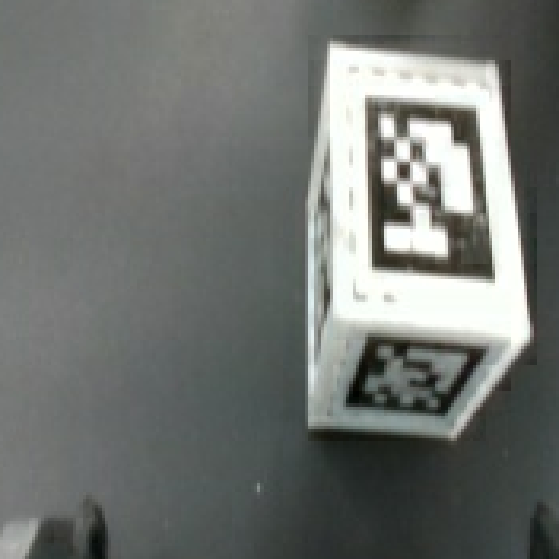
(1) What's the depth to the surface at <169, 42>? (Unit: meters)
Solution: 0.127 m
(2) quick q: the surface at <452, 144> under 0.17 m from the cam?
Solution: yes
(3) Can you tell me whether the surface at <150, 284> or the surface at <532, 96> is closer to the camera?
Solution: the surface at <150, 284>
